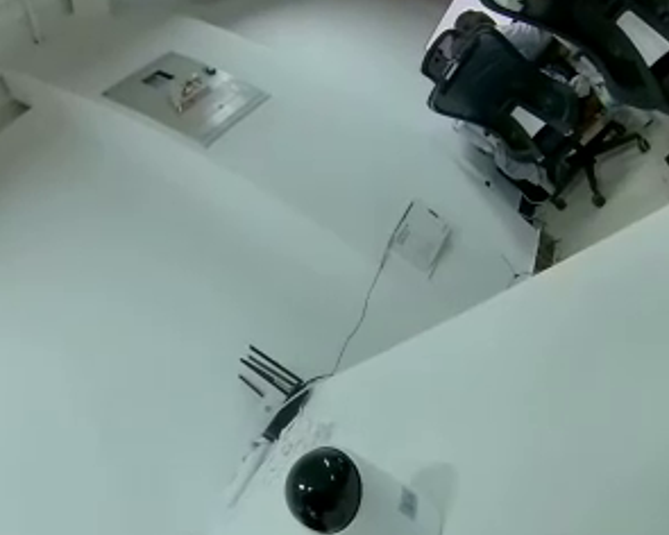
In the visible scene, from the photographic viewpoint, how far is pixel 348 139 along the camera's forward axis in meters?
1.587

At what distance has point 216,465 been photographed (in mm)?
936

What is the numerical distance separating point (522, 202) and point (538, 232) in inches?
19.25

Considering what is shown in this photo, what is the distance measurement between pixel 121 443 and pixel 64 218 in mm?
941

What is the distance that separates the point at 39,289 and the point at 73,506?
2.655ft

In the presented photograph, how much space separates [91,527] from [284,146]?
158.5 cm

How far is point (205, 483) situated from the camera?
0.893m

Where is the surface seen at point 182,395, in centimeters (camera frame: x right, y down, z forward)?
(-50.8, 41.1, 101.0)

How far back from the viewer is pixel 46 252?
1080mm

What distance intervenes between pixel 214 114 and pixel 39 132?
89.2 centimetres

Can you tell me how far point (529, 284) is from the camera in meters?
0.345

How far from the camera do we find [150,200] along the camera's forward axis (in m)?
1.336

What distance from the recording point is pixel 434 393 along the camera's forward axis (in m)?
0.356

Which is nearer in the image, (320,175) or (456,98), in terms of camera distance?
(320,175)

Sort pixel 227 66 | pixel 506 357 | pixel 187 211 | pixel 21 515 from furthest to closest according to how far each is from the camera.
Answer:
pixel 227 66 → pixel 187 211 → pixel 21 515 → pixel 506 357

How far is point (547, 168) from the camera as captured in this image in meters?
1.784

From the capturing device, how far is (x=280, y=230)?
1.318 meters

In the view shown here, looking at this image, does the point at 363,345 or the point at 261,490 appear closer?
the point at 261,490

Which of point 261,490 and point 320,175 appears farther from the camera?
point 320,175

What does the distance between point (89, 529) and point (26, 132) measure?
5.985 feet

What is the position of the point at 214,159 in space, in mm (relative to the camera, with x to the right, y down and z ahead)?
(-435, -423, 1285)

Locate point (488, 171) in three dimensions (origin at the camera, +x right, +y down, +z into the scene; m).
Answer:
(0.941, -0.618, 2.165)

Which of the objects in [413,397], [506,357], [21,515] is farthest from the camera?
[21,515]
